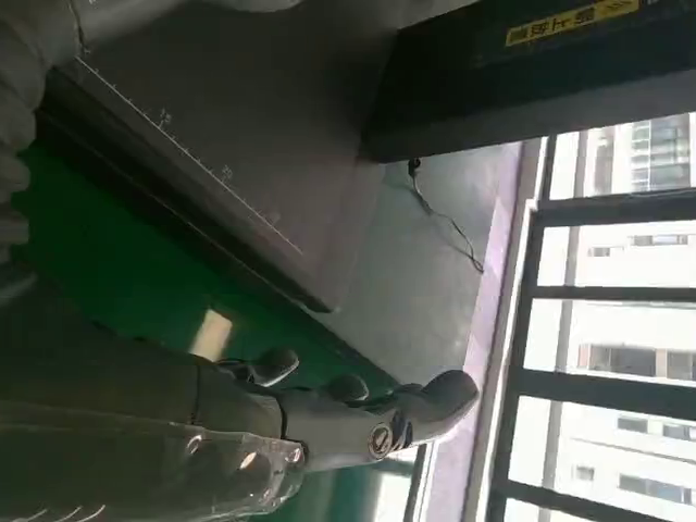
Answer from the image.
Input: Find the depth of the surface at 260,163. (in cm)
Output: The camera is 32.6 centimeters from the surface at 260,163.
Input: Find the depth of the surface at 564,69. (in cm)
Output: The camera is 34.4 centimeters from the surface at 564,69.
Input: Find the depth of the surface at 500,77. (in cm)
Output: The camera is 37.2 centimeters from the surface at 500,77.
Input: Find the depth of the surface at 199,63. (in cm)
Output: The camera is 28.7 centimeters from the surface at 199,63.
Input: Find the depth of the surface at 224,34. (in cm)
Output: The camera is 30.2 centimeters from the surface at 224,34.
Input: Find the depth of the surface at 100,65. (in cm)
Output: The camera is 23.8 centimeters from the surface at 100,65.
